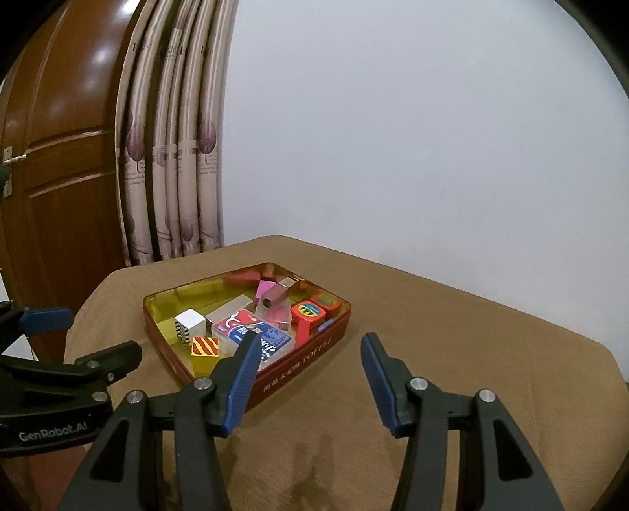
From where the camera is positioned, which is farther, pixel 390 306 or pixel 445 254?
pixel 445 254

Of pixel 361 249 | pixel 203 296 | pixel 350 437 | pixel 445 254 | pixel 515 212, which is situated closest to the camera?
pixel 350 437

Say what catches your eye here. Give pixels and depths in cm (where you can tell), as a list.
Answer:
- brown wooden door (59, 157)
- tin (298, 368): 26.7 cm

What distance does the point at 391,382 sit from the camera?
0.262 ft

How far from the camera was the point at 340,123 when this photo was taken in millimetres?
633

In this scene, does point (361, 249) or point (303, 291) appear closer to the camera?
point (303, 291)

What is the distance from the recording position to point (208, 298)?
366mm

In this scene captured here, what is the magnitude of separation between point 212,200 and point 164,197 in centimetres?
22.9

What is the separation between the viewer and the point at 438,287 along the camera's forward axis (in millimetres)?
528

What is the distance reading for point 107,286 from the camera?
371 millimetres

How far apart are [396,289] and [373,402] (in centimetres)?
30.8

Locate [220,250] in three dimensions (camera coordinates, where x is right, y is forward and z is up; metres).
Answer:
(-0.242, 0.617, 0.047)

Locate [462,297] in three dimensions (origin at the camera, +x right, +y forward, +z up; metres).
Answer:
(0.352, 0.485, -0.069)

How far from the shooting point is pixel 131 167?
0.648 meters

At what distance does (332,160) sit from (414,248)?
1.179ft

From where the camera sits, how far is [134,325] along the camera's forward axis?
29.5 cm

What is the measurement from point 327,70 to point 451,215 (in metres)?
0.581

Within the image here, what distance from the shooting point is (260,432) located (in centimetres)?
19.4
